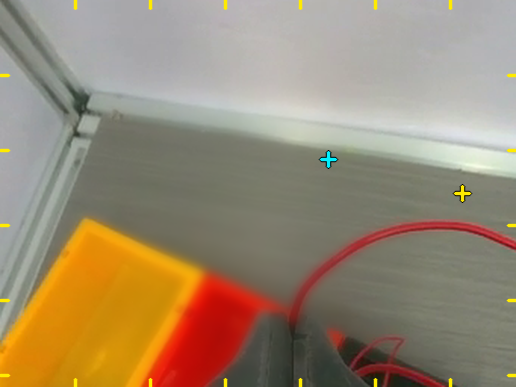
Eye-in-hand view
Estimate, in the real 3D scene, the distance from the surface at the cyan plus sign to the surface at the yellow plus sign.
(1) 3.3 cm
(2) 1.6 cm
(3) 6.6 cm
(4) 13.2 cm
(4)
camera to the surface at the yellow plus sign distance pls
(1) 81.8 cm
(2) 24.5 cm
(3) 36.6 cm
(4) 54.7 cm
(4)
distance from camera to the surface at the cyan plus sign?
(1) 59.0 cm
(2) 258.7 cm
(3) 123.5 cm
(1)
